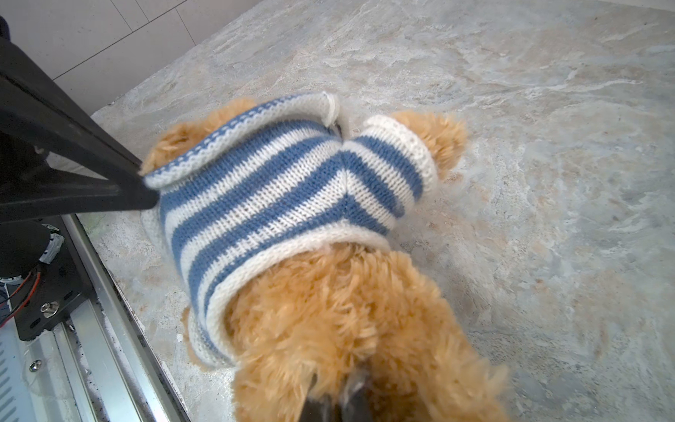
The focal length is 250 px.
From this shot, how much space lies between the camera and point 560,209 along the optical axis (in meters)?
0.246

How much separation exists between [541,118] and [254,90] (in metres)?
0.394

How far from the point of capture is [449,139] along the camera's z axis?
128 mm

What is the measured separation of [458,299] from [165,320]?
27.6cm

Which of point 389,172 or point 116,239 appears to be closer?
point 389,172

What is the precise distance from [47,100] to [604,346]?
35.2 centimetres

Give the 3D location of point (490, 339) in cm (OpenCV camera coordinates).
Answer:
(11.9, 9.5, 19.8)

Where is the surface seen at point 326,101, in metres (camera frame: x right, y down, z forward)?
(-0.006, -0.049, 0.126)

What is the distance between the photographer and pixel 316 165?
0.351 feet

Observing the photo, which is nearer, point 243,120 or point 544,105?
point 243,120

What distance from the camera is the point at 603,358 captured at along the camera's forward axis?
0.184 metres

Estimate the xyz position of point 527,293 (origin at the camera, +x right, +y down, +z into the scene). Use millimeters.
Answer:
(157, 64, 212)

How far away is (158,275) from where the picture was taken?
10.58 inches

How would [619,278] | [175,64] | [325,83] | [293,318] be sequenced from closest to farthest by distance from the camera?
[293,318] → [619,278] → [325,83] → [175,64]

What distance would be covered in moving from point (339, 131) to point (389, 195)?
4.7cm

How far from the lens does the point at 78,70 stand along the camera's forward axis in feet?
1.560

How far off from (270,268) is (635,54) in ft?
1.639

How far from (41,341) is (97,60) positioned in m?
0.483

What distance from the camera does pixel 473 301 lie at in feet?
0.703

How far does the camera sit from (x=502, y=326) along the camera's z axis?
20.2 centimetres

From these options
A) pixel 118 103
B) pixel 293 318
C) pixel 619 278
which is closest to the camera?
pixel 293 318

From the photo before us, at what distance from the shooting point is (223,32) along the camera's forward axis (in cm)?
54.4

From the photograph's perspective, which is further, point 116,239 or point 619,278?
point 116,239
